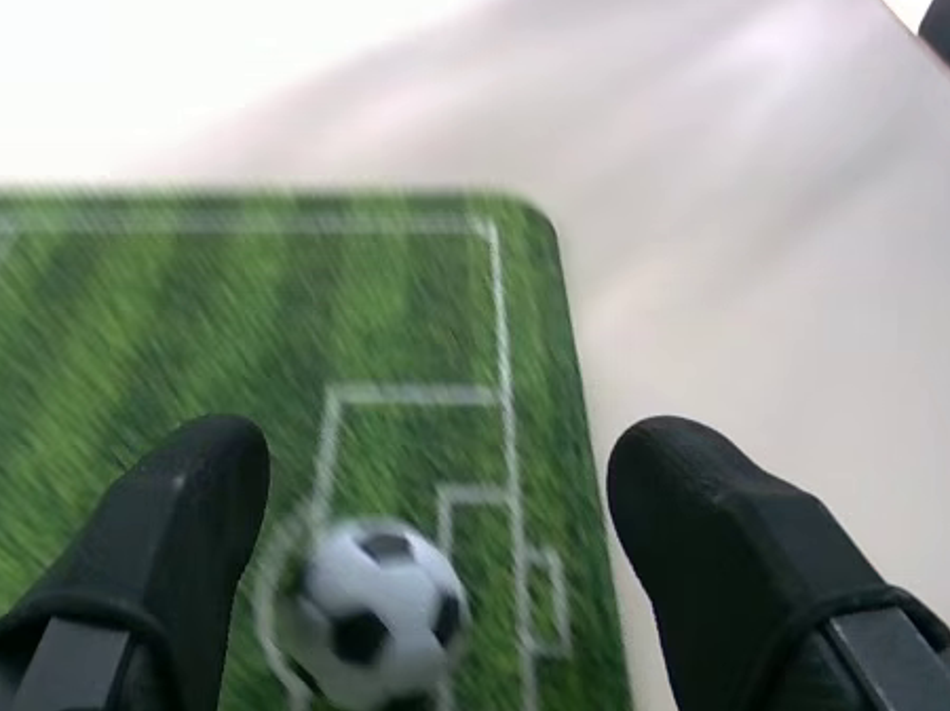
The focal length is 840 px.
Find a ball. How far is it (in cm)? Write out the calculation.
Location: (372, 621)
Opposite edges: (324, 696), (429, 540)
Size in the image = √((429 − 324)² + (696 − 540)²) = 188 px
Real size ≈ 2.3 cm
Distance = focal length × real size ÷ size in the image = 840 × 2.3 ÷ 188 = 10.3 cm
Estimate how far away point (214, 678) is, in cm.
9.4
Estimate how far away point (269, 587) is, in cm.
11.9
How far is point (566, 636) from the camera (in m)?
0.110
